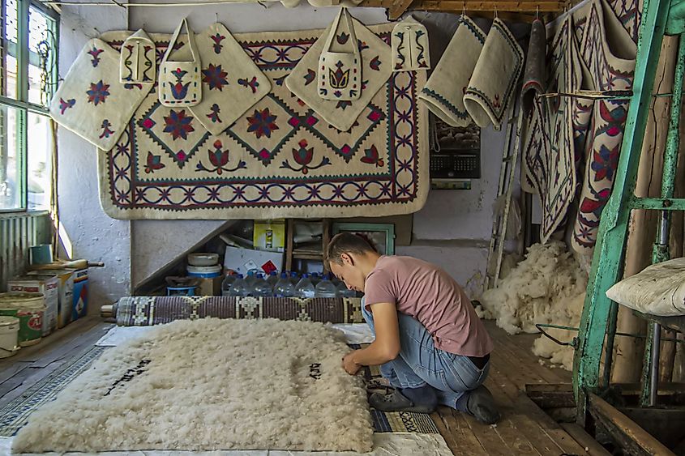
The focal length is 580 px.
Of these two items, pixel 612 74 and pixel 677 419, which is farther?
pixel 612 74

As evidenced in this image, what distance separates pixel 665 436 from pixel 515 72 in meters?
2.46

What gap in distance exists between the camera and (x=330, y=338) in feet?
10.1

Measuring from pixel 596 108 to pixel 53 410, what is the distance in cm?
277

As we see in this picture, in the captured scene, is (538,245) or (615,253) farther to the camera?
(538,245)

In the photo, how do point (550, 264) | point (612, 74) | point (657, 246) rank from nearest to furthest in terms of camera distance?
point (657, 246) → point (612, 74) → point (550, 264)

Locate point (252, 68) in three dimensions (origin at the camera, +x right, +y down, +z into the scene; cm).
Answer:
(-59, -105, 382)

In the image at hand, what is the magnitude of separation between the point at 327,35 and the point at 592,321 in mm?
2530

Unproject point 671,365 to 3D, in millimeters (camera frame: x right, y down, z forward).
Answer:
(1367, 572, 2426)

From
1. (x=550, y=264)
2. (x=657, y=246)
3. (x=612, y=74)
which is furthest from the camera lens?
(x=550, y=264)

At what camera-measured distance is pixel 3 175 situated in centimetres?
343

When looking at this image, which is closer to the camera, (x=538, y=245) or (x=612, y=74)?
(x=612, y=74)

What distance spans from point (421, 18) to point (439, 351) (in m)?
2.50

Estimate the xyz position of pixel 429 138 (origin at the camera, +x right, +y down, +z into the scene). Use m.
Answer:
(0.58, -0.60, 3.90)

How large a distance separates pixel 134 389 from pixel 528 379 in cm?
176

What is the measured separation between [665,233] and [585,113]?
123 cm

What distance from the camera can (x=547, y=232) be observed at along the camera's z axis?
3.49 metres

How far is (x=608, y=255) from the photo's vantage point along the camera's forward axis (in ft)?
6.74

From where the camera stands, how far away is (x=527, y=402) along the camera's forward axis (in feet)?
7.86

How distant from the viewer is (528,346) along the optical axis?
10.9ft

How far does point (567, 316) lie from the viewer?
343cm

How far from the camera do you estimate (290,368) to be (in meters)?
2.59

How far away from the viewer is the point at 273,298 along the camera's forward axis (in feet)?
11.6
